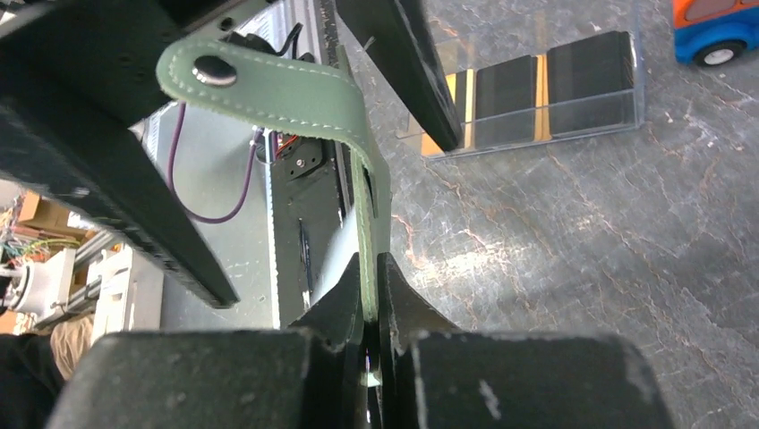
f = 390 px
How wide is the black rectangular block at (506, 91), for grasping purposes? roughly 5.6 cm
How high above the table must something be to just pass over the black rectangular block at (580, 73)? roughly 1.5 cm
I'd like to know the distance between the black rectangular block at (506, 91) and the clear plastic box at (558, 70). roughly 4.7 cm
